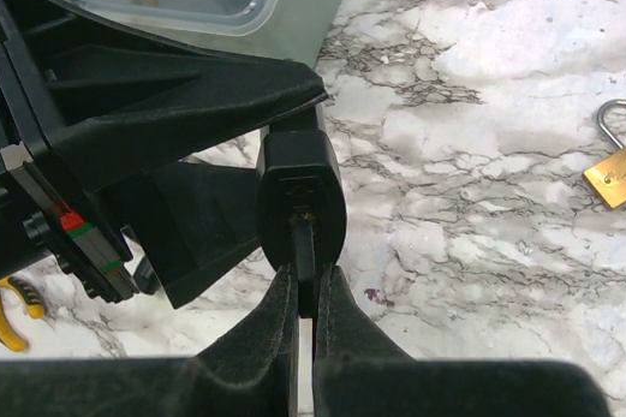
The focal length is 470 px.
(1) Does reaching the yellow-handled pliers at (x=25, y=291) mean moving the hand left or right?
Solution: Left.
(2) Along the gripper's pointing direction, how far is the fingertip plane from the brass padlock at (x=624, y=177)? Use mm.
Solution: Around 136 millimeters.
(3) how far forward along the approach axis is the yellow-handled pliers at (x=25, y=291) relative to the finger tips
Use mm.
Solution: Around 162 millimeters.
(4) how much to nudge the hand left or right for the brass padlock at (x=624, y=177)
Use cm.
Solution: 19.8 centimeters right.
